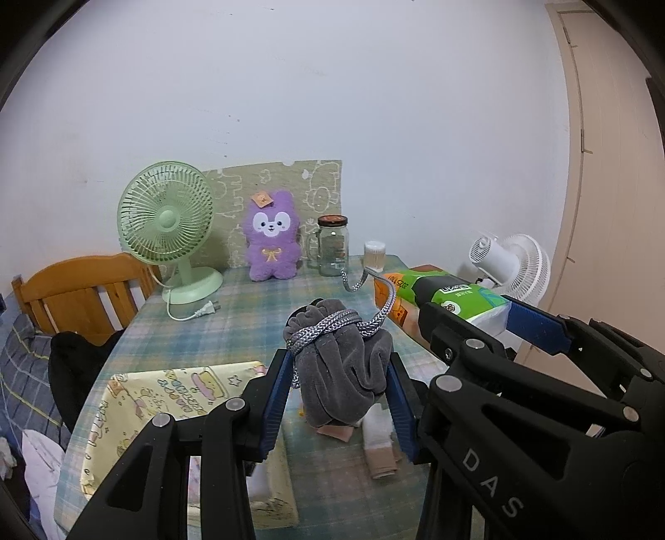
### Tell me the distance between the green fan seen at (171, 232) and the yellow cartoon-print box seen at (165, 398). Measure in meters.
0.329 m

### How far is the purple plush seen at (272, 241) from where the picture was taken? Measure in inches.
23.0 in

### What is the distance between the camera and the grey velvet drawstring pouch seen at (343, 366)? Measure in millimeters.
105 mm

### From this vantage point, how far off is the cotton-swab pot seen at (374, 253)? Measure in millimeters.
629 mm

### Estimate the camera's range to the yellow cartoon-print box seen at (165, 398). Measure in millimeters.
228 mm

